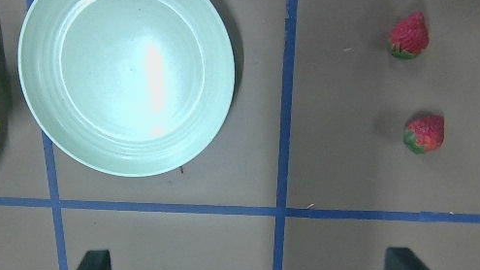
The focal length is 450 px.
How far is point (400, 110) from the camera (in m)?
0.416
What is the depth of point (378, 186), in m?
0.442
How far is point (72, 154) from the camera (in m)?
0.430
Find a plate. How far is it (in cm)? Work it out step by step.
Position in the image: (127, 61)
Edge pixels: (18, 65), (233, 65)
Size in the image = 233 - 18 = 215 px
Real size ≈ 19.3 cm
Depth = focal length × real size / size in the image = 450 × 19.3 / 215 = 40.4 cm
